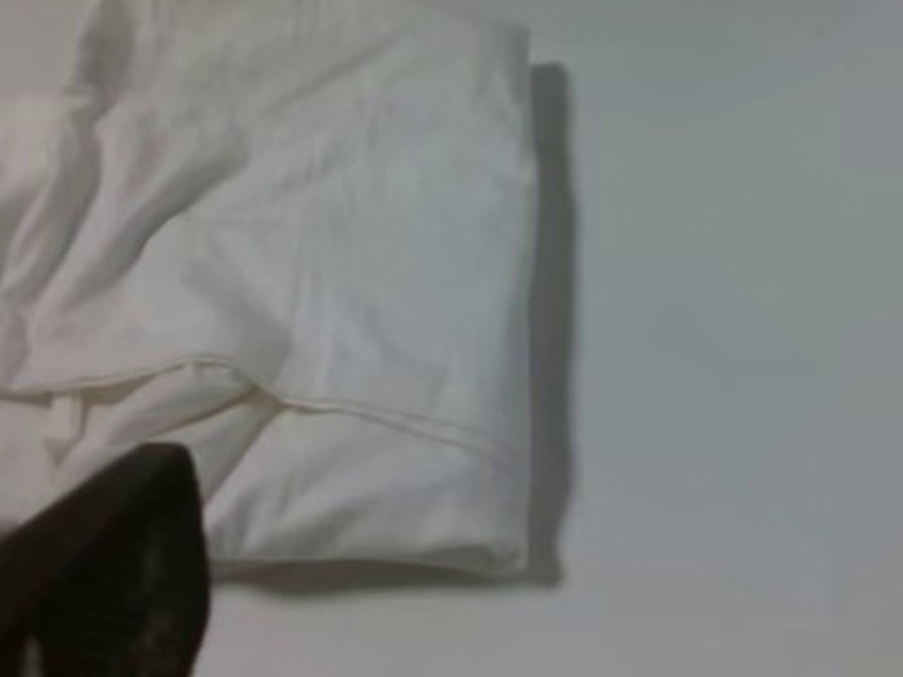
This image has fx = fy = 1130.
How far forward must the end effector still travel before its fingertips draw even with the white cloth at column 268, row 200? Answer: around 0.316 meters
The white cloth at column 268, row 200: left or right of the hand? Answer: left
